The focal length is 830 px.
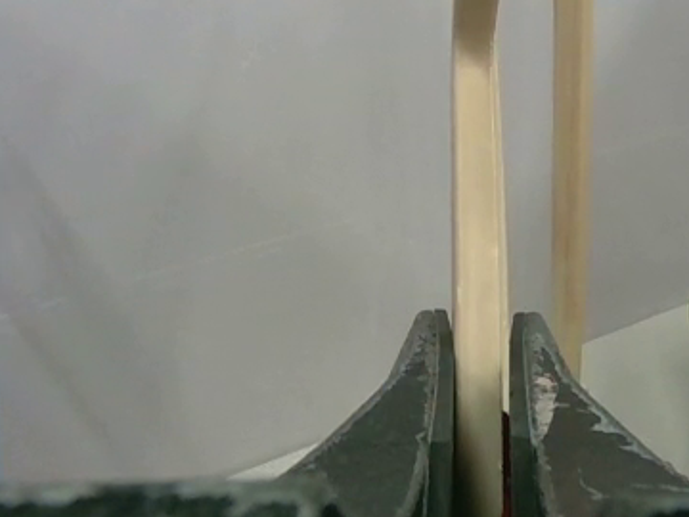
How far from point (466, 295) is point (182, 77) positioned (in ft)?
1.71

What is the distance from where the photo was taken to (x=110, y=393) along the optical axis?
725 mm

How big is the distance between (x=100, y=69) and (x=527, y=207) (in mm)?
388

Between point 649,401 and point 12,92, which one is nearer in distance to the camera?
point 12,92

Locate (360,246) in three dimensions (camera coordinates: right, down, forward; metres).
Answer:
(0.017, -0.011, 0.731)

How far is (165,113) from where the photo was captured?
0.62 meters

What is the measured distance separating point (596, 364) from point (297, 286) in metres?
0.34

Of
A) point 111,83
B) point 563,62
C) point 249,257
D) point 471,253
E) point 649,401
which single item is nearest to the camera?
point 471,253

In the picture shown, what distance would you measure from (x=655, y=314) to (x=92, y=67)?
2.107 ft

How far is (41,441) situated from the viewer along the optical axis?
0.73 m

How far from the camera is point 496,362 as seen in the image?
11.4 cm

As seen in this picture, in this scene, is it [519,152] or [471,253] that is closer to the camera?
[471,253]

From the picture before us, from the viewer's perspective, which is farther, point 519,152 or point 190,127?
point 519,152

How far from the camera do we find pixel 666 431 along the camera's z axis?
77.1 centimetres

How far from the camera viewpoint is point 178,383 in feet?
2.44

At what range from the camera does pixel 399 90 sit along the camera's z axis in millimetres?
666

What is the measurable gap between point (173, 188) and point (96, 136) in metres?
0.07

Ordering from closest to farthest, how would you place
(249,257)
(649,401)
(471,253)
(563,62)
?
1. (471,253)
2. (563,62)
3. (249,257)
4. (649,401)

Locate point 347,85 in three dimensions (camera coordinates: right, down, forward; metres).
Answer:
(0.004, -0.135, 0.650)

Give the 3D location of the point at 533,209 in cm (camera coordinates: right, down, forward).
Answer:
(18.1, -4.7, 77.3)

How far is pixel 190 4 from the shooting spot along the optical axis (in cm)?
58.7

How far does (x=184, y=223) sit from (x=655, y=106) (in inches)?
17.54

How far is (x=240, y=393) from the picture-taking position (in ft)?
2.53
